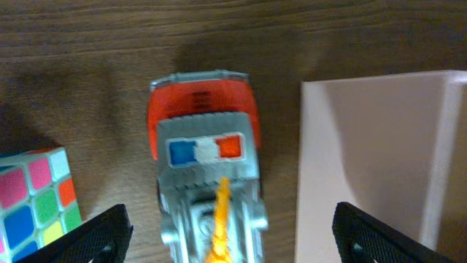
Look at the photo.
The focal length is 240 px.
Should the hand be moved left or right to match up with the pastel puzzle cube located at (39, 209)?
Left
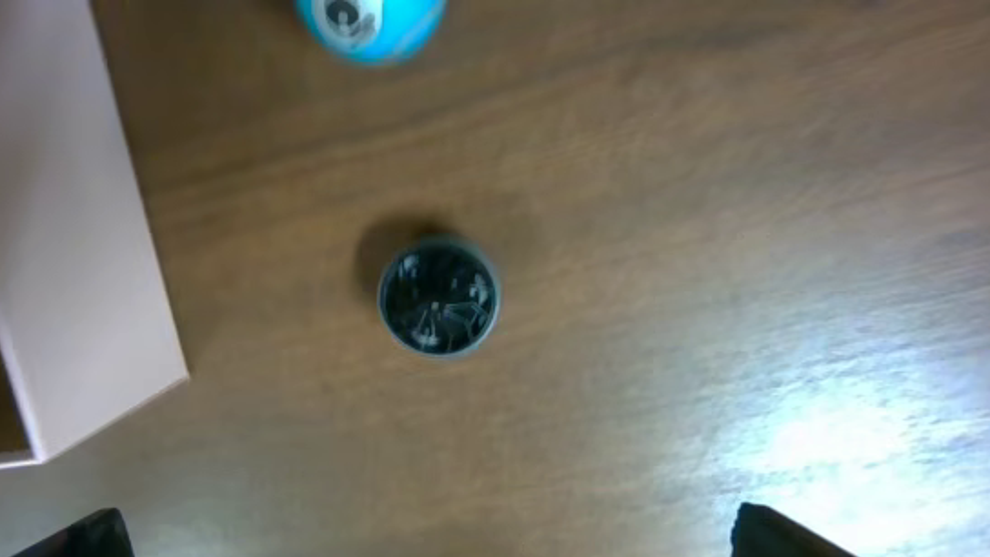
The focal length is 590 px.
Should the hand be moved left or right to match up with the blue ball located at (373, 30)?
Left
